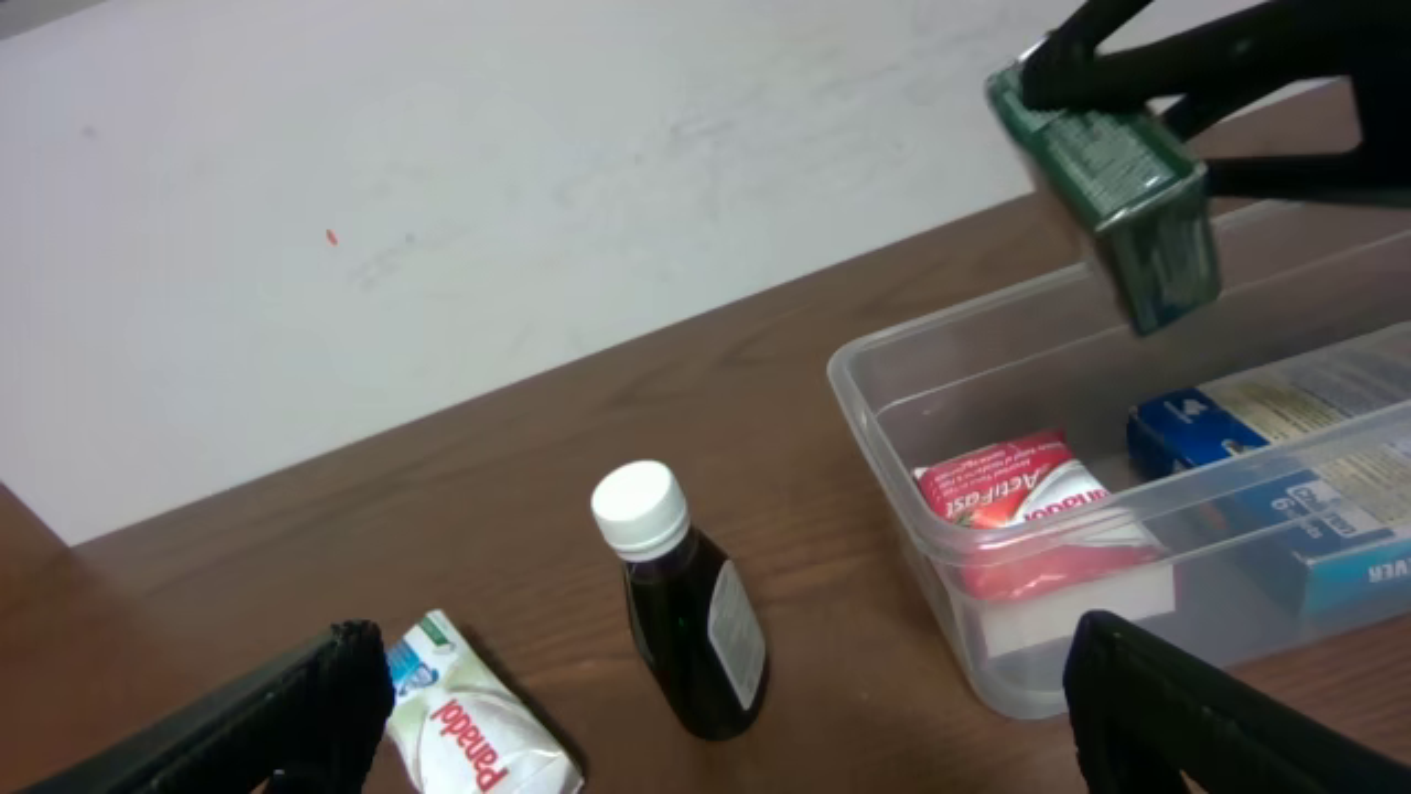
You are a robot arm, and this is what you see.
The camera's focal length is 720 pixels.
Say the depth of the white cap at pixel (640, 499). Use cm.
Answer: It's 23.8cm away.
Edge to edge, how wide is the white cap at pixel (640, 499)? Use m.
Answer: Looks like 0.029m.
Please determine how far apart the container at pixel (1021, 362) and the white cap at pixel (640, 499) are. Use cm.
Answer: The distance is about 18.4cm.
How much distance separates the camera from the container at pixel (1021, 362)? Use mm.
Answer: 314mm, roughly.
